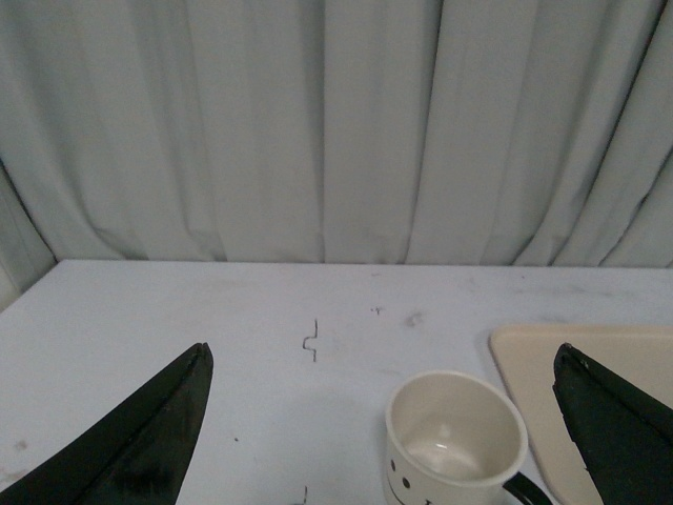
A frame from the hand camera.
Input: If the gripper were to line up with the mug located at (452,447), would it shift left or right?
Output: Right, no doubt.
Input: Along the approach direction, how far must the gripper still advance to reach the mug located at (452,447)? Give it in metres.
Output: 0.154 metres more.
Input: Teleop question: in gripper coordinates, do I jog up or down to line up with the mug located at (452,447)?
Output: Move down.
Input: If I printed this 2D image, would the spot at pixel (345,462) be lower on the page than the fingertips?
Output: Yes.
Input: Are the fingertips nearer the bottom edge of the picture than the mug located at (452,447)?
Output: No.
